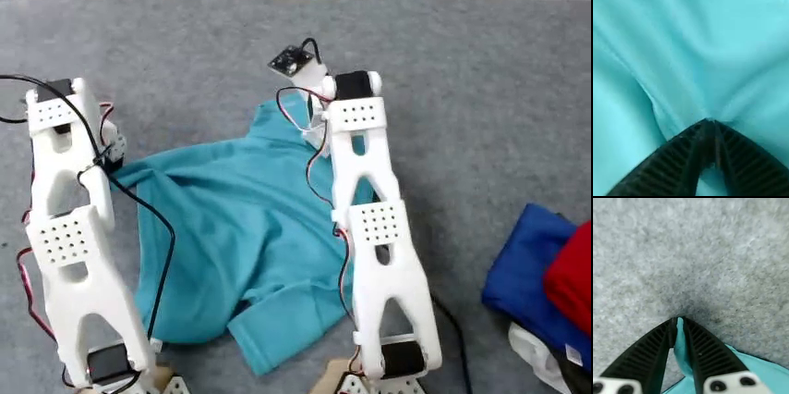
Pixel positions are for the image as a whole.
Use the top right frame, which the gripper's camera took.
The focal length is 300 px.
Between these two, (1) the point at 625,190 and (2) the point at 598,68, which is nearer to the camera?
(1) the point at 625,190

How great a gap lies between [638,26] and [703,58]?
0.028m

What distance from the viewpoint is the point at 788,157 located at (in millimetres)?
121

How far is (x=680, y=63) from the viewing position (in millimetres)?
121

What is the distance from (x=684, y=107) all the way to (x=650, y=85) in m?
0.016

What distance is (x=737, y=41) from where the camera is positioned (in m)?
0.110

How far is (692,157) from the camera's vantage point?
4.27 inches

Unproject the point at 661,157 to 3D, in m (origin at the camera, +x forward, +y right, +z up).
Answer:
(0.108, -0.010, -0.021)

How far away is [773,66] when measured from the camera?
111 millimetres

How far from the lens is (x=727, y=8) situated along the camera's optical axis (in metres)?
0.109

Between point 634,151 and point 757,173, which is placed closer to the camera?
point 757,173

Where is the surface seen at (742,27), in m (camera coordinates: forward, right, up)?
(0.109, 0.019, 0.026)

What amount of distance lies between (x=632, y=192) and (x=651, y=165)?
0.040 feet

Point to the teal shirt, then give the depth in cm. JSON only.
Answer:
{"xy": [742, 21], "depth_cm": 10.8}

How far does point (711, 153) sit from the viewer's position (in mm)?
123

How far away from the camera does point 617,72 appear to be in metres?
0.128
